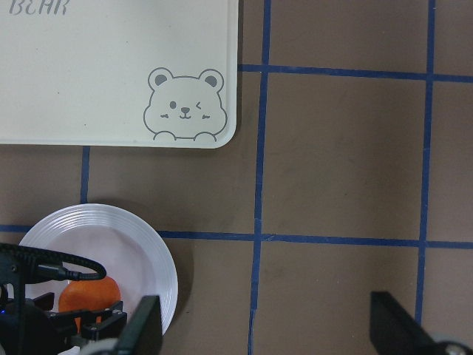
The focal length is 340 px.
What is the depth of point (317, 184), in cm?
49.1
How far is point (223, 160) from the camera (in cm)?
48.8
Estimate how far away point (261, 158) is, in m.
0.489
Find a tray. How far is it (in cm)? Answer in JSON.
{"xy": [97, 72], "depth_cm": 47.9}
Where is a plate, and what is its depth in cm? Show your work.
Location: (104, 233)
Opposite edges: (53, 213), (177, 297)
Span in pixels = √((177 − 53)² + (297 − 213)²) = 150 px
Physical span ≈ 19.6 cm
Distance from the camera = focal length × physical span ÷ span in pixels = 340 × 19.6 ÷ 150 = 44.4 cm
